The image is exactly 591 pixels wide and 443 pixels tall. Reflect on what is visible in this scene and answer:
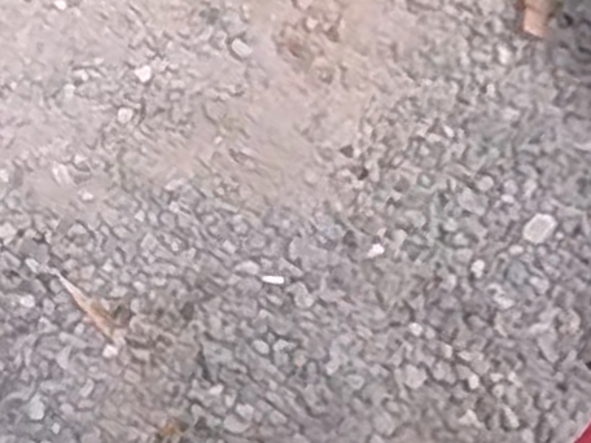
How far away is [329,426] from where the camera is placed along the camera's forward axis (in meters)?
1.177

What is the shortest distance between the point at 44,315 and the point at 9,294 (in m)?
0.046

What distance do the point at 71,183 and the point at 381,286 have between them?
1.314 ft

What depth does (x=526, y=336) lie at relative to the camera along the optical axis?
1321 millimetres

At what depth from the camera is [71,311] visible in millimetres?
1082

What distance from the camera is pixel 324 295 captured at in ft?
3.950

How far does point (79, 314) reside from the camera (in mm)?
1085

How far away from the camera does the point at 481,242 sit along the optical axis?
4.336ft

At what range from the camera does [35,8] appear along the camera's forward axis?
1089mm

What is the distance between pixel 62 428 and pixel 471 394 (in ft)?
1.661

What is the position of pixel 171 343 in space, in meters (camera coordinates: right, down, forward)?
(-0.142, 0.141, 1.125)

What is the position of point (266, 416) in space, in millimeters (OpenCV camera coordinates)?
(-36, 227, 1154)

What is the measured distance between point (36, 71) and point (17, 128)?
0.224 feet

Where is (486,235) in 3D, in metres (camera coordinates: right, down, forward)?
(0.233, 0.019, 1.327)

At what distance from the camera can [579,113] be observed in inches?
56.50

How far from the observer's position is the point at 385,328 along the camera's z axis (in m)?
1.232
